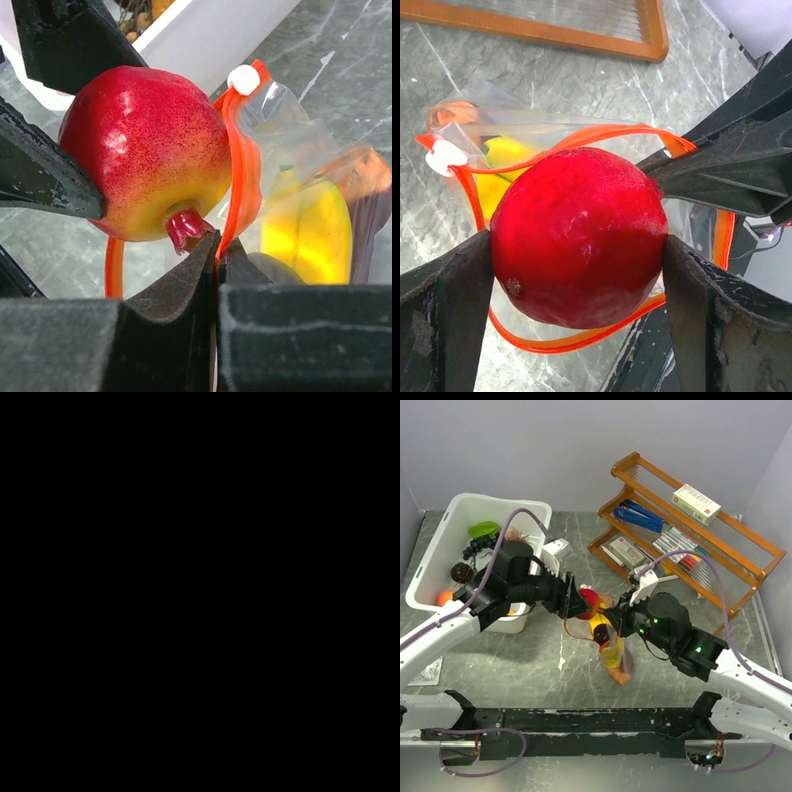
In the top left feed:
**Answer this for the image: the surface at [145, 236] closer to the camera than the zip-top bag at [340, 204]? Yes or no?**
yes

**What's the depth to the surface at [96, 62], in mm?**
174 mm

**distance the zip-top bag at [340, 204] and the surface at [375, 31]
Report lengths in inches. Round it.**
11 in

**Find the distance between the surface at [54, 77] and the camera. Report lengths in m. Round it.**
0.19 m

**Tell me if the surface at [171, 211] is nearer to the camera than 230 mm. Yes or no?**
yes

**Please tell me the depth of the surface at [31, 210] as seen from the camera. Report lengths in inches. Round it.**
20 in

